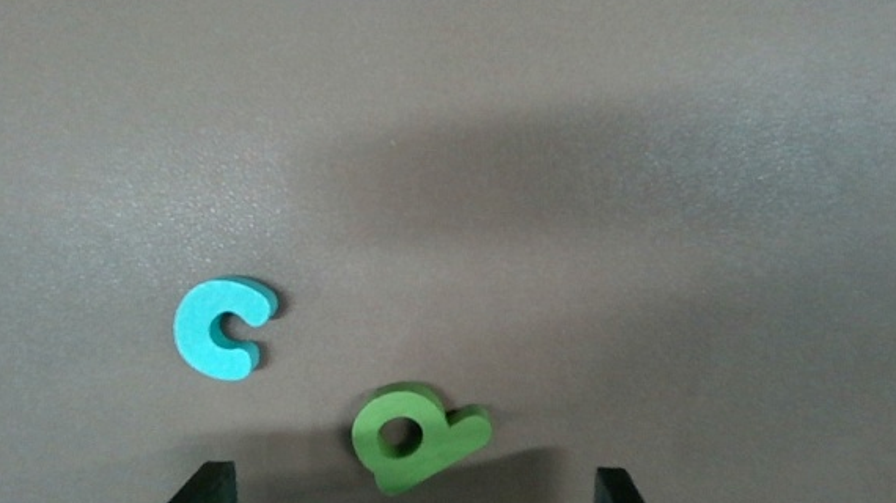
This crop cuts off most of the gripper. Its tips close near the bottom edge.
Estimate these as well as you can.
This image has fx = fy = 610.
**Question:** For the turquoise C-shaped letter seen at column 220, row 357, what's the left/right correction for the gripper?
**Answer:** Left: 0.047 m.

